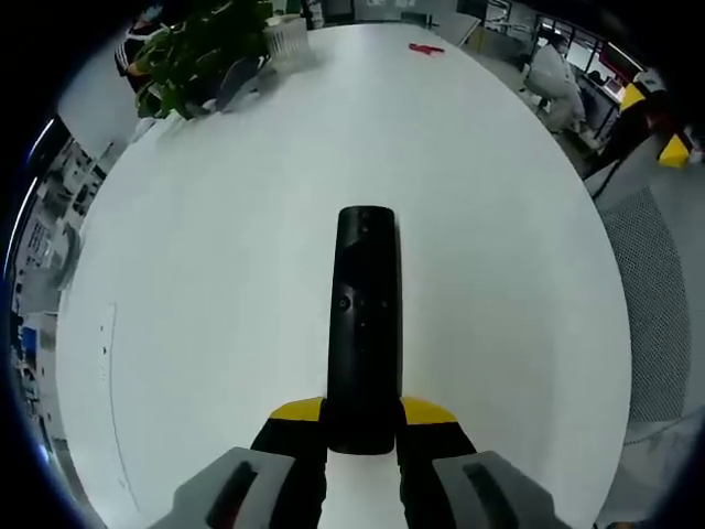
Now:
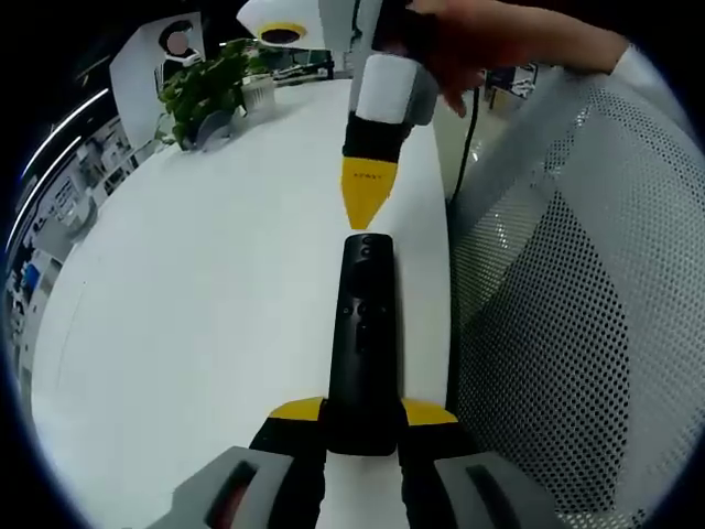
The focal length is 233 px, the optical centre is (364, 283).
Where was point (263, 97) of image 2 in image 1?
[286, 44]
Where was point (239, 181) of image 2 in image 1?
[370, 147]
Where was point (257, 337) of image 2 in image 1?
[555, 358]
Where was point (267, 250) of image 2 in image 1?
[518, 261]
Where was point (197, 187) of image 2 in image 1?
[279, 159]
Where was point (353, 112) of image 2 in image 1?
moved
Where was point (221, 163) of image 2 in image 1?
[292, 122]
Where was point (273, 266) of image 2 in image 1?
[535, 280]
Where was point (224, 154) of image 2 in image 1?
[279, 111]
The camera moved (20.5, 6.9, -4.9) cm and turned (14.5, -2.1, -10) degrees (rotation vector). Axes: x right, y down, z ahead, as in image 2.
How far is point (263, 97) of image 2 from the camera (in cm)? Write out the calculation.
In image 1: (286, 44)
Lens distortion: too large to triangulate
Depth by eye ≈ 41.8 cm
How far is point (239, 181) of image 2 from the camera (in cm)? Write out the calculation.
In image 1: (370, 147)
Lens distortion: too large to triangulate
Depth by eye ≈ 26.7 cm
